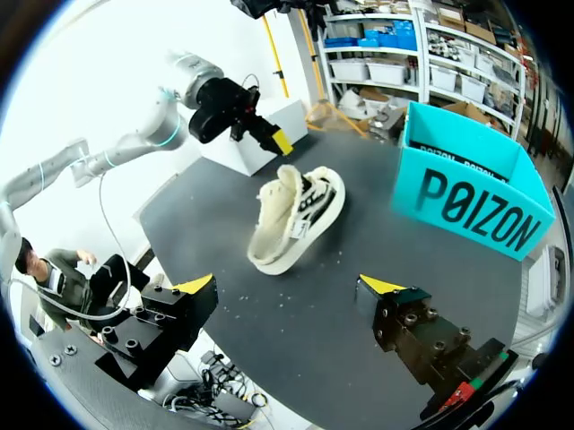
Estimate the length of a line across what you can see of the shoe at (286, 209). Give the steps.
Physical span: about 13.7 cm
Edges: (262, 187), (316, 238)
Apparent span = sqrt((316 - 262)^2 + (238 - 187)^2) = 74 px
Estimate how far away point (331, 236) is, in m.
0.36
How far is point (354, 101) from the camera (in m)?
2.08
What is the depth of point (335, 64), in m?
1.67
